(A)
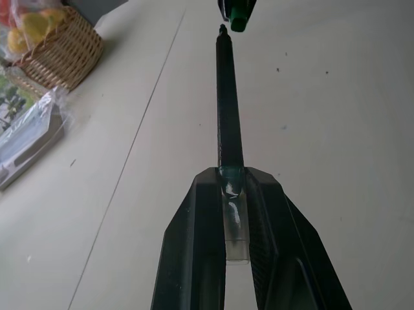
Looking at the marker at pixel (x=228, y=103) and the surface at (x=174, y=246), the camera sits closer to the surface at (x=174, y=246).
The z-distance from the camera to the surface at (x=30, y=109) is 0.45 metres.
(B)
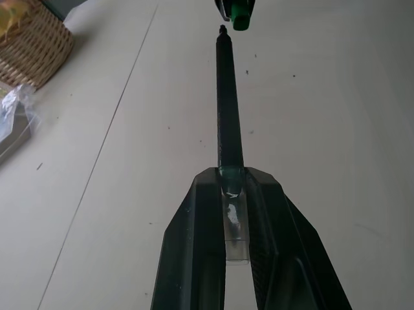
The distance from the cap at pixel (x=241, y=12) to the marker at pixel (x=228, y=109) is 0.06 metres.
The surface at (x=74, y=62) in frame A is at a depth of 0.47 metres.
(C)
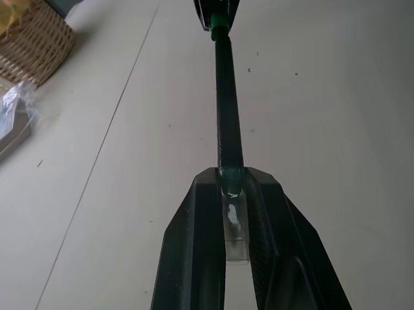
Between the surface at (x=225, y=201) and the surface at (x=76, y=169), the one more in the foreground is the surface at (x=225, y=201).
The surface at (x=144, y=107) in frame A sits 0.33 metres from the camera.
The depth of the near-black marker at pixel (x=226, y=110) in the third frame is 0.11 metres.
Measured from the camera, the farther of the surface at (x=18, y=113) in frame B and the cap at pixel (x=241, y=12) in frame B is the surface at (x=18, y=113) in frame B.
